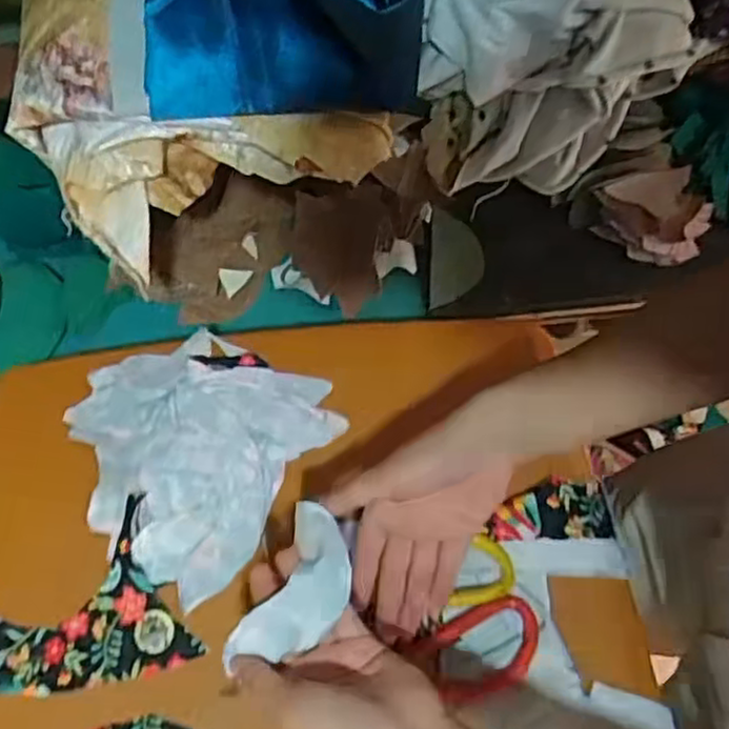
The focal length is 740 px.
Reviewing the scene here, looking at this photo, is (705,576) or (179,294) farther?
(179,294)

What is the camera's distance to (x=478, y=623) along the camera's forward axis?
20.88 inches

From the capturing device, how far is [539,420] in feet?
1.447

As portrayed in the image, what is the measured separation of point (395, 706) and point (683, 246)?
52.0 cm

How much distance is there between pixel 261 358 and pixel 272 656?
0.257 m

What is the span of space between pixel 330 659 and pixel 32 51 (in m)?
0.411

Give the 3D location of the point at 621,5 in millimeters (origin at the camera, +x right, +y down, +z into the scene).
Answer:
(156, -218, 447)

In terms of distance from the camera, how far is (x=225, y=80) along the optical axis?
0.451m

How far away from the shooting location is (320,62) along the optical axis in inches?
18.37

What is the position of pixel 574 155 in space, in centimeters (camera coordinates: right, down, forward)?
(15.4, -15.4, 54.5)

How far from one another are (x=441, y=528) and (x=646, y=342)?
0.167m

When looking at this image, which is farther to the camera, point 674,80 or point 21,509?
point 21,509

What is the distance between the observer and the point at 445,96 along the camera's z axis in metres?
0.525

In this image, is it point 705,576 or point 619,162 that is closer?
point 705,576

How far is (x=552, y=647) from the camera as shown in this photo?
1.699 ft

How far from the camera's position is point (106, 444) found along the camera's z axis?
1.875 feet

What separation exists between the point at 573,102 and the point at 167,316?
42.8 cm

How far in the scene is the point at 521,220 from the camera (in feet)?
3.073

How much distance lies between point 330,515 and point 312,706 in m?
0.100

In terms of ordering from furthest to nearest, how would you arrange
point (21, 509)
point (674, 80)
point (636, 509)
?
point (636, 509) > point (21, 509) > point (674, 80)

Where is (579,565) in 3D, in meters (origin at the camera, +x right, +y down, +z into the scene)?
(0.150, 0.141, 0.548)

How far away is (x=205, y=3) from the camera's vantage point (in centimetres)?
45.6

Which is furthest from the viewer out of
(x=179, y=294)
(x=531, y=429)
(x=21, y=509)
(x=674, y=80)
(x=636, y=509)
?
(x=179, y=294)
